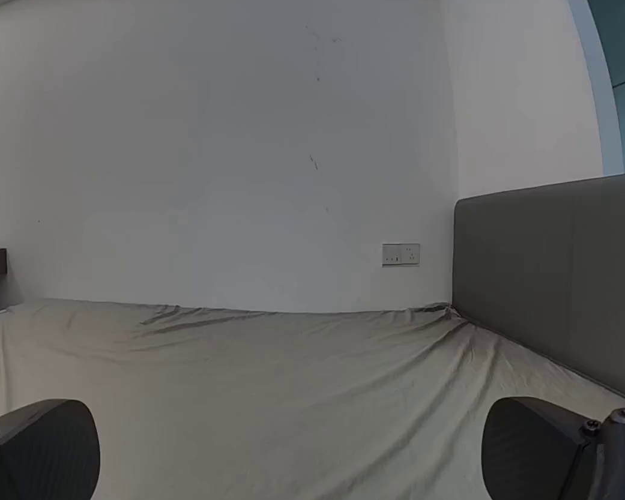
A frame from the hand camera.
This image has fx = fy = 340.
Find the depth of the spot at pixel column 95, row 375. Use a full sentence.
The camera sees the spot at pixel column 95, row 375 at a depth of 0.71 m.

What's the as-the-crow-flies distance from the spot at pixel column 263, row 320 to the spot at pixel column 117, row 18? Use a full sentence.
The spot at pixel column 263, row 320 and the spot at pixel column 117, row 18 sit about 1.73 m from each other.

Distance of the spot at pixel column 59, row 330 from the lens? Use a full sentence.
The spot at pixel column 59, row 330 has a depth from the camera of 0.98 m.

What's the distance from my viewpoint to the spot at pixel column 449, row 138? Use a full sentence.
The spot at pixel column 449, row 138 is at a depth of 1.51 m.

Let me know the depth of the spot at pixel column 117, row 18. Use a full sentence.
Relative to the camera, the spot at pixel column 117, row 18 sits at a depth of 1.34 m.

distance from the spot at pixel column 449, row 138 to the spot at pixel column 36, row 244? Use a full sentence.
Going straight from the spot at pixel column 449, row 138 to the spot at pixel column 36, row 244 covers 2.15 m.

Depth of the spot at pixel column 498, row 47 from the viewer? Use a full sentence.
The spot at pixel column 498, row 47 appears at a camera distance of 1.08 m.

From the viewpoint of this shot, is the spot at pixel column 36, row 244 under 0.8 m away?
no

